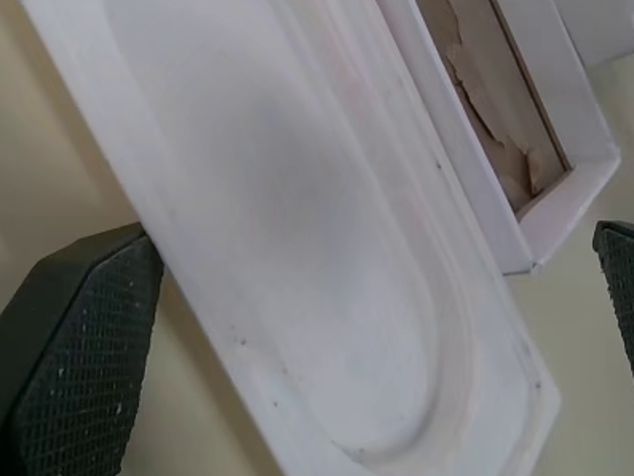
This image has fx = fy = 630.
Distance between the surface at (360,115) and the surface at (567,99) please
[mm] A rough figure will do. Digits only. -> 128
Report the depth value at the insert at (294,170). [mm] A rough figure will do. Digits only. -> 132
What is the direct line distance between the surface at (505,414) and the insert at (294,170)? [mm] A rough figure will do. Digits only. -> 83
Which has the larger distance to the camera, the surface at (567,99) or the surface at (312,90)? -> surface at (567,99)
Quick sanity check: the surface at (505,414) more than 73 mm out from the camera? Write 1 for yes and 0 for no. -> 1
